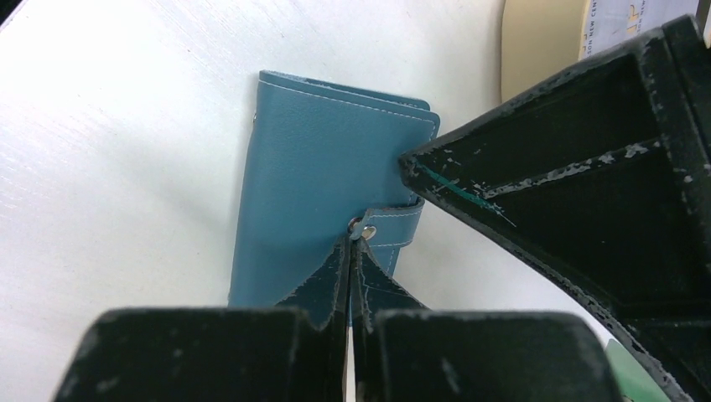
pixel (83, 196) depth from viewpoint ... 5 inches
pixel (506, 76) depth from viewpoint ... 7 inches
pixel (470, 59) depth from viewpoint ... 6 inches
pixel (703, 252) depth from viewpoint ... 3 inches
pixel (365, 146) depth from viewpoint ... 5 inches
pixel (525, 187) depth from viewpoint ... 4 inches
